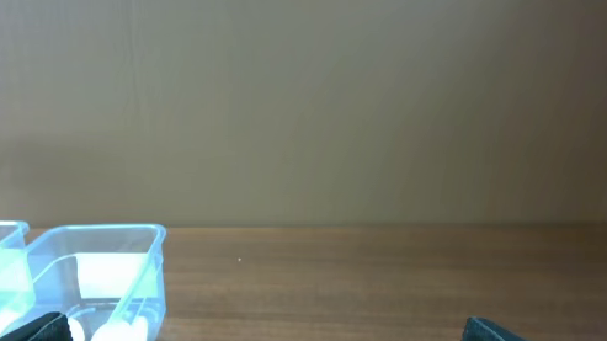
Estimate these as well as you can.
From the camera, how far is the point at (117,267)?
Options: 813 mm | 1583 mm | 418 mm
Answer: 418 mm
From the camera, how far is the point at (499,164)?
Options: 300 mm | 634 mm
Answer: 634 mm
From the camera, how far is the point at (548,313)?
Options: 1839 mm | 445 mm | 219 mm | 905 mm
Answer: 445 mm
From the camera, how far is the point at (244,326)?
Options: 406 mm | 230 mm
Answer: 406 mm
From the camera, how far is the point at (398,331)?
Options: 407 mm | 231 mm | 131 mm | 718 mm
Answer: 407 mm
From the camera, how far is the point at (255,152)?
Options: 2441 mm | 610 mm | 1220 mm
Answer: 610 mm
